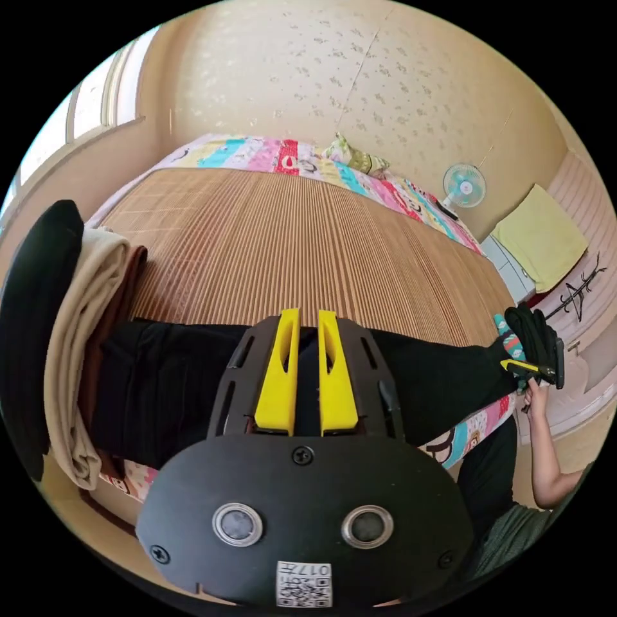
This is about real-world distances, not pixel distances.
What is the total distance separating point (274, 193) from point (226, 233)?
0.27 metres

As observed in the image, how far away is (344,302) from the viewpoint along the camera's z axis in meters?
0.38

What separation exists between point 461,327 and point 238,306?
656 millimetres

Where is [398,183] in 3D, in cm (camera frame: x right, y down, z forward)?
(72.4, -106.6, 114.5)

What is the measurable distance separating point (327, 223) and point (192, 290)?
41.7cm

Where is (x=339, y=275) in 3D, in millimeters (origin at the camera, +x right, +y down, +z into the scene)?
(70, -92, 417)

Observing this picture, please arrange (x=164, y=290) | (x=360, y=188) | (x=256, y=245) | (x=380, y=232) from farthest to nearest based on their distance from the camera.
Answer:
(x=360, y=188)
(x=380, y=232)
(x=256, y=245)
(x=164, y=290)

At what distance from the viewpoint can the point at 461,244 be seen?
0.91 m

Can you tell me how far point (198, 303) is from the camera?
0.956 ft

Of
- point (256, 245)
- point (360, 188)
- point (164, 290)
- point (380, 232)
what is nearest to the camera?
point (164, 290)

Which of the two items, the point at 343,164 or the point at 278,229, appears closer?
the point at 278,229

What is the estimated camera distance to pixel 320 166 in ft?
2.69

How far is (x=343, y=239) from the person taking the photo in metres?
0.50

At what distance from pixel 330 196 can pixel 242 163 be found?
1.520 ft

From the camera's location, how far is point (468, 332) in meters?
0.48

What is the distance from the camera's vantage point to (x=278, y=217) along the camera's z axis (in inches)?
18.50

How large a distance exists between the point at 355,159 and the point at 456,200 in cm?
101.9

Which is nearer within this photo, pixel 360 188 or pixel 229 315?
pixel 229 315

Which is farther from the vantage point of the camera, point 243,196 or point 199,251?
point 243,196

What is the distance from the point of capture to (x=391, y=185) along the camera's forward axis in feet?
3.46

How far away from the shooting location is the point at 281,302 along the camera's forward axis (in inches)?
13.29

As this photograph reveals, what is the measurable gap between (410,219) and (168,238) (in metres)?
1.03

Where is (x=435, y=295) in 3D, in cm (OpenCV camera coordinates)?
(41.2, -6.3, 51.2)
